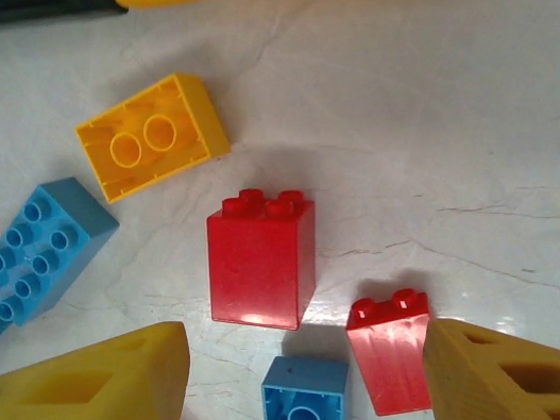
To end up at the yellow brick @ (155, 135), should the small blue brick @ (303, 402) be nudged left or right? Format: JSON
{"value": "left"}
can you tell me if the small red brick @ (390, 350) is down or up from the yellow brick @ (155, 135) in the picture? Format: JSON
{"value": "down"}
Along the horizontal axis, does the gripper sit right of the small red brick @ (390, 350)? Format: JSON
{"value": false}
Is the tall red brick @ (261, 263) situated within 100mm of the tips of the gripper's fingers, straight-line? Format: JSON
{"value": true}
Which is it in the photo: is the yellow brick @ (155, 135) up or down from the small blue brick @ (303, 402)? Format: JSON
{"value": "up"}
